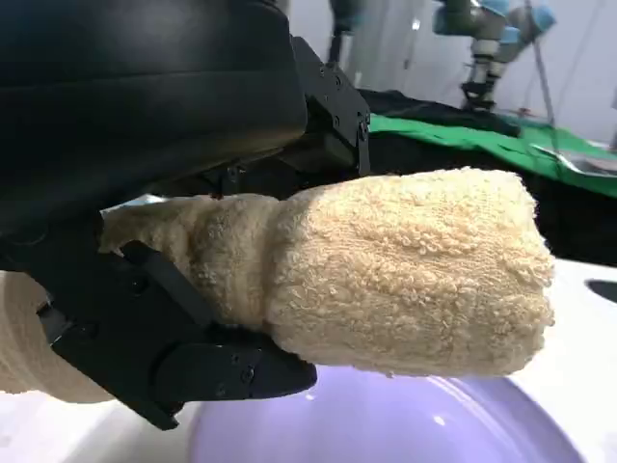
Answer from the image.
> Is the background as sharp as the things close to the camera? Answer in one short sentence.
No, the background is blurrier than the things up close.
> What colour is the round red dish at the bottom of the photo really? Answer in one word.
Purple
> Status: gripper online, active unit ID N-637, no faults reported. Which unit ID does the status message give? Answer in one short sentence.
The unit ID given is N-637.
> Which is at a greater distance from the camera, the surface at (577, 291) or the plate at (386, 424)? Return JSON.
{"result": "surface at (577, 291)"}
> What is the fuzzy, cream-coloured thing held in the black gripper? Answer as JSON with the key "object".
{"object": "towel"}
